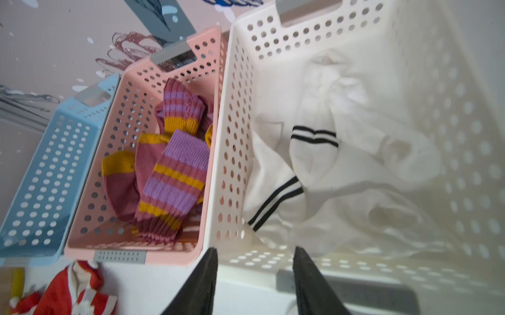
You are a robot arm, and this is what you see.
What lateral correction lines the TCP up with the white sock at pixel (314, 152)? A rough figure will do.
Answer:
right by 7 cm
Quick check: fingertips to the white sock at pixel (314, 152), along the approach axis, how far? A rough figure will do.
Answer:
13 cm
